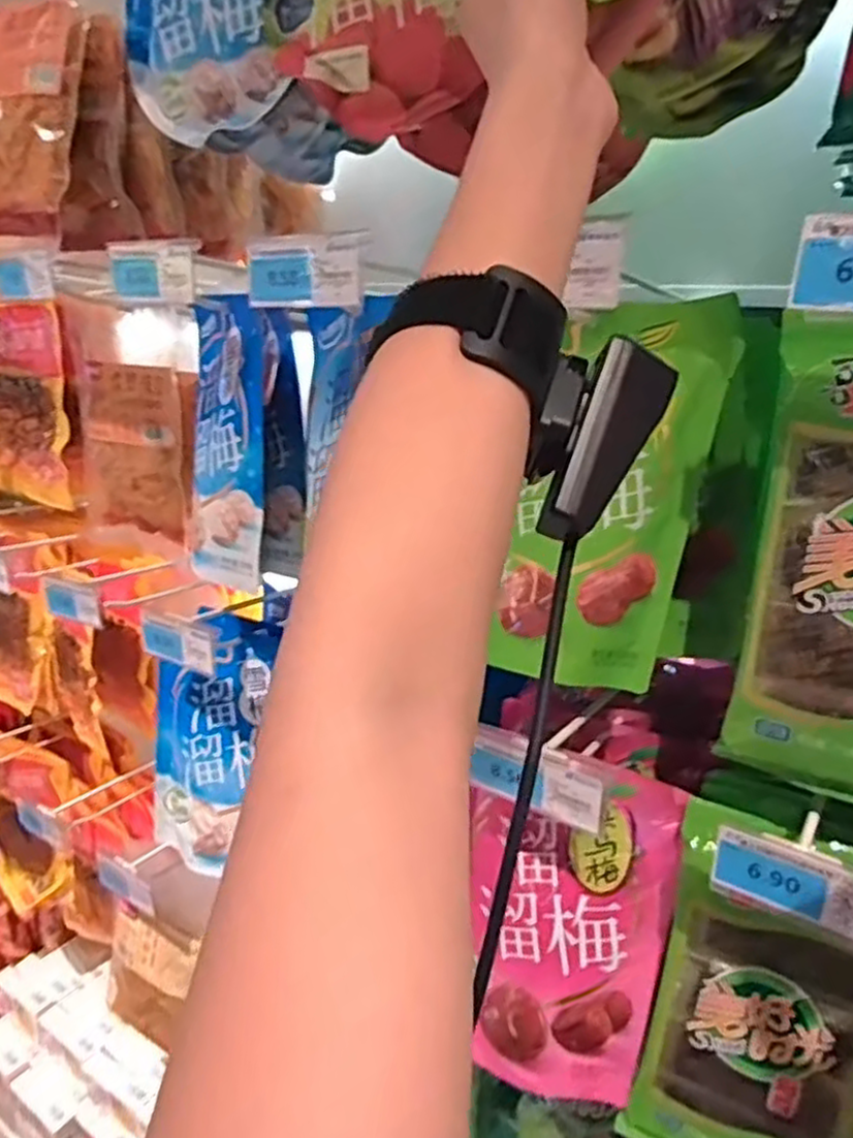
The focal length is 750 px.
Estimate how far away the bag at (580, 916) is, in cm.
55.1
